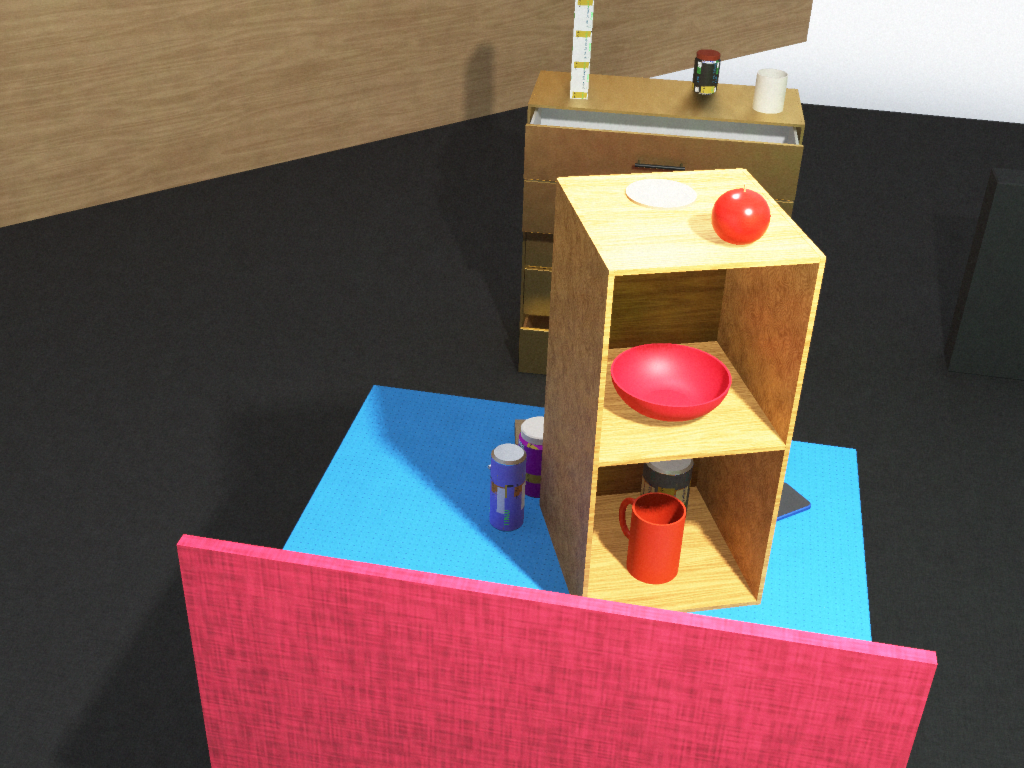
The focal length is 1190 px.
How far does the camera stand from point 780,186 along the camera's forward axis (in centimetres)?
326.6

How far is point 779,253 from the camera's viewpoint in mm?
1426

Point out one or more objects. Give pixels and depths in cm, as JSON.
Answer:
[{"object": "can", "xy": [507, 487], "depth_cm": 178.7}, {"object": "mug", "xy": [652, 540], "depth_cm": 169.4}]

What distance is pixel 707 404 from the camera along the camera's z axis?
155.5 centimetres

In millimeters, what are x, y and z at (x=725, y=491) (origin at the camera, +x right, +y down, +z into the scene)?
(322, 162, 1804)

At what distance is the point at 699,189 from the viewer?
1582 millimetres

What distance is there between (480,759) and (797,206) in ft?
12.551

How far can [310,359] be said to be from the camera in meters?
3.809

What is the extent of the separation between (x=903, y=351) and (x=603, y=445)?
2688mm

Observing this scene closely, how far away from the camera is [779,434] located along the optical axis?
158.3 centimetres

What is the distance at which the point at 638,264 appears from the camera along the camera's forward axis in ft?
4.560

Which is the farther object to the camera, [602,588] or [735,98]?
[735,98]

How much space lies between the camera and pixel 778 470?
1596mm

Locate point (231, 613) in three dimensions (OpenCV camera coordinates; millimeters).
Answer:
(-346, 283, 1475)

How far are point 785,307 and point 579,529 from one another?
1.328ft

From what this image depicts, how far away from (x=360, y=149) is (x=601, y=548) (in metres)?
3.849

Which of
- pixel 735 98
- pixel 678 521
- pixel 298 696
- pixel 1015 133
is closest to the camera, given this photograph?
pixel 298 696

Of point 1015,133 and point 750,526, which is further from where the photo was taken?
point 1015,133
